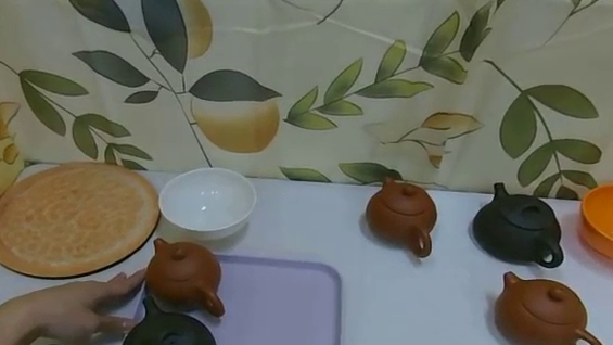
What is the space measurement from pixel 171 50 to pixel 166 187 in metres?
0.173

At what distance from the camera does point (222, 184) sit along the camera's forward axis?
0.618 meters

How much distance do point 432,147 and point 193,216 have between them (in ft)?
0.973

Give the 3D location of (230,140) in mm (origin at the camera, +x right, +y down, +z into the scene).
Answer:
(-97, -43, 656)

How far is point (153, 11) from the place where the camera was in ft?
1.762

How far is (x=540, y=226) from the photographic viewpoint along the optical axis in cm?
59.5

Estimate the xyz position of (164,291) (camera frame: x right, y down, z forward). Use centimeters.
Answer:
(-14.6, 13.4, 50.8)

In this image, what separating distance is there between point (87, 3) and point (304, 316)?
41.4 cm

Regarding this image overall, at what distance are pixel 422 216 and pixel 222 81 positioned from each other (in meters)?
0.277

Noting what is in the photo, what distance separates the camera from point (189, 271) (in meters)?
0.508

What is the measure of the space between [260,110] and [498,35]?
255mm

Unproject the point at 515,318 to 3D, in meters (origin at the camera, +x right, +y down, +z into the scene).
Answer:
(0.201, 0.159, 0.515)

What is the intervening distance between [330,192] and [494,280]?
0.753 feet

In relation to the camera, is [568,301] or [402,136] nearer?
[568,301]

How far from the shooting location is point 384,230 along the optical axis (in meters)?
0.617

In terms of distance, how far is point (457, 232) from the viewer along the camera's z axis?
643mm

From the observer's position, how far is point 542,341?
50.5cm

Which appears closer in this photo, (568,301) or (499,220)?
(568,301)

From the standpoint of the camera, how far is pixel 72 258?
1.859 feet

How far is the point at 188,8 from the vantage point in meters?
0.534
